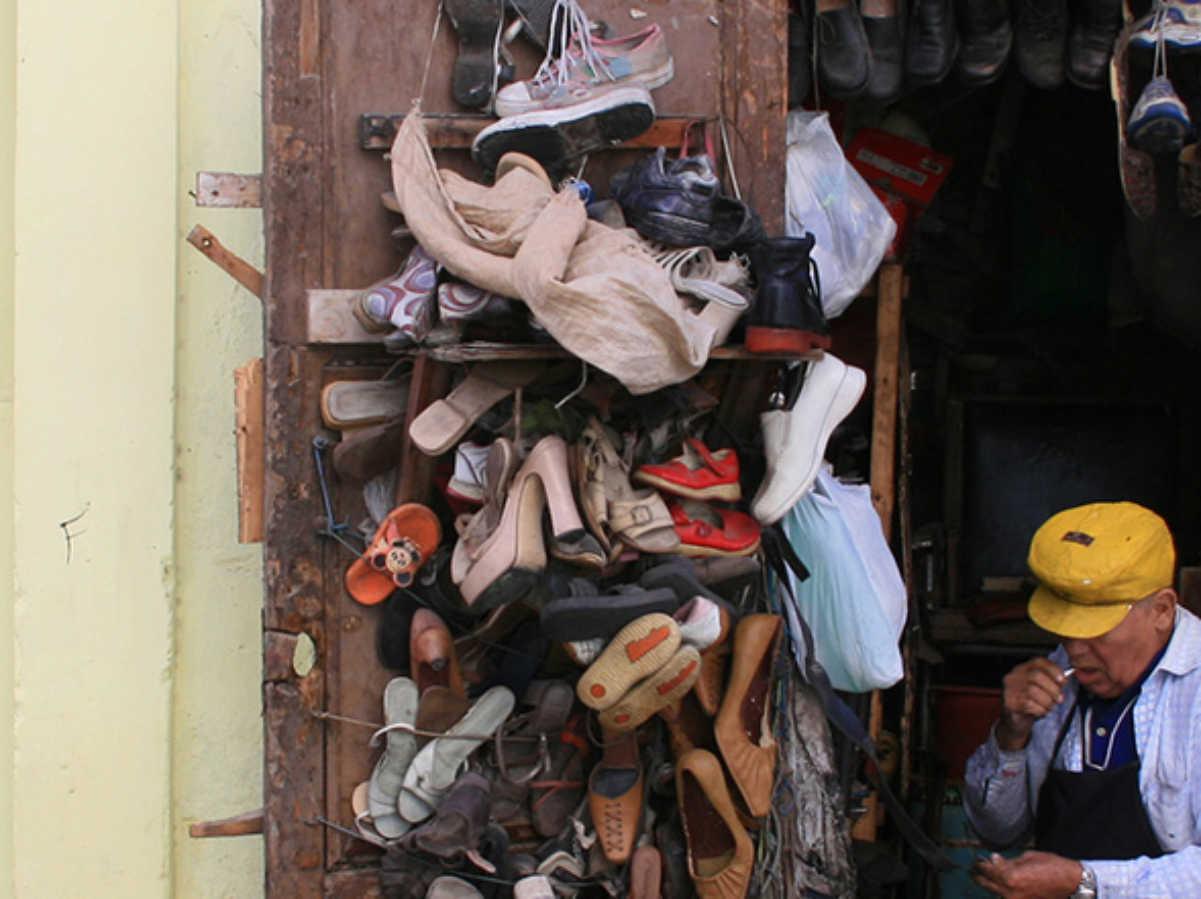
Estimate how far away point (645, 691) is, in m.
2.934
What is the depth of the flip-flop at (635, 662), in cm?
287.1
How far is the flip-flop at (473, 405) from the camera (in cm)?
297.1
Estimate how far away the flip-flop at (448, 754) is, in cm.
307.8
